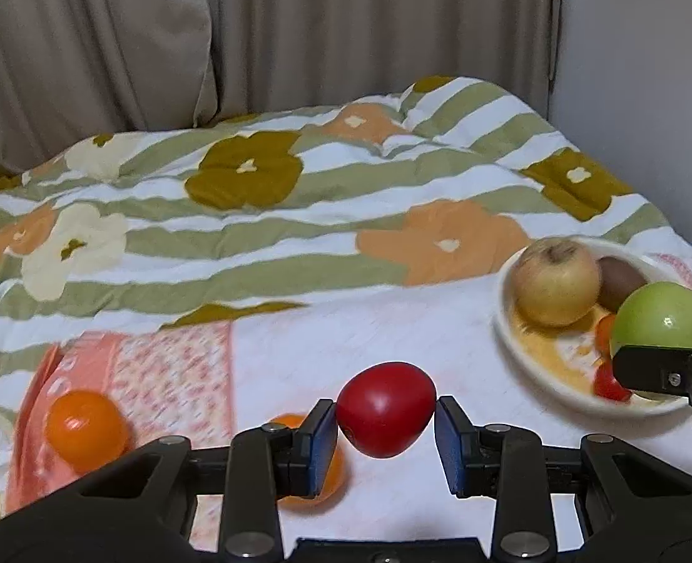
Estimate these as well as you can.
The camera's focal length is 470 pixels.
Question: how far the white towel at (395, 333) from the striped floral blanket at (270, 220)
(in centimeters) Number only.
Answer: 52.7

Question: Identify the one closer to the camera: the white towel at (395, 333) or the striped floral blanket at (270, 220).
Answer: white towel

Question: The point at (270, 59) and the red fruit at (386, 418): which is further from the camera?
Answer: point at (270, 59)

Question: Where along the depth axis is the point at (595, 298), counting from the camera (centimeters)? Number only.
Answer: 33.5

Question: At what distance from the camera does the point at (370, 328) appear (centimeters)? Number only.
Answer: 38.4

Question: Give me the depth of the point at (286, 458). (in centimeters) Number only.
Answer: 10.6

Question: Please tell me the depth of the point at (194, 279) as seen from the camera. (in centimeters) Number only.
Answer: 75.2

